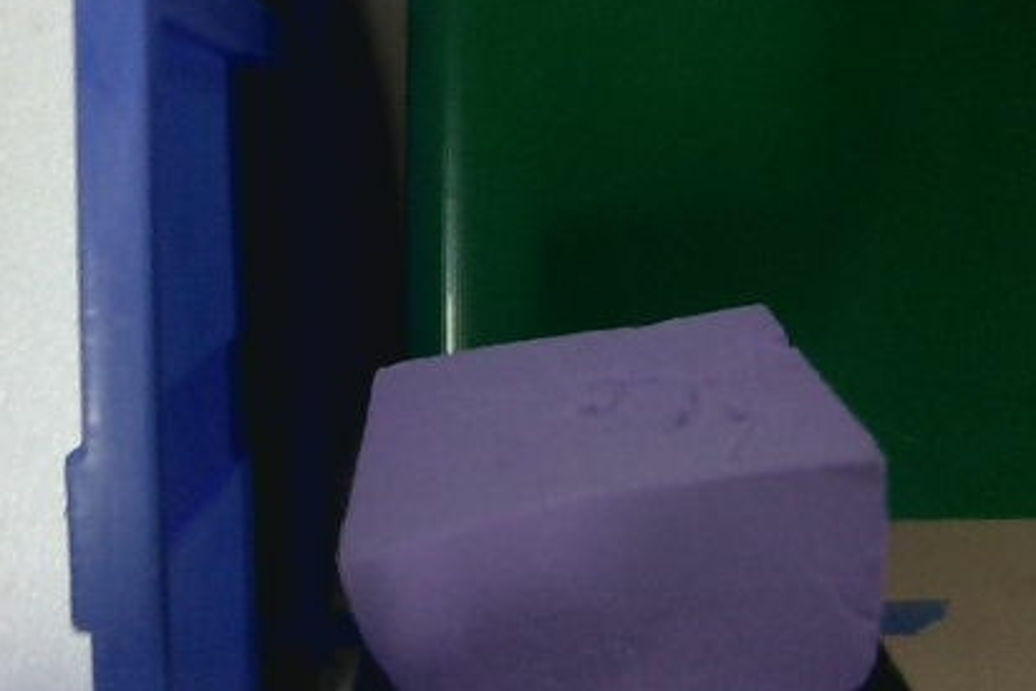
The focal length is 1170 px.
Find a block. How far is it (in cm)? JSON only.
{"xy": [623, 591], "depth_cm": 12.9}
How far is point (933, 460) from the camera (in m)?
0.27
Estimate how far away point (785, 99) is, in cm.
26.1
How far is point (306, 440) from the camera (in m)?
0.33
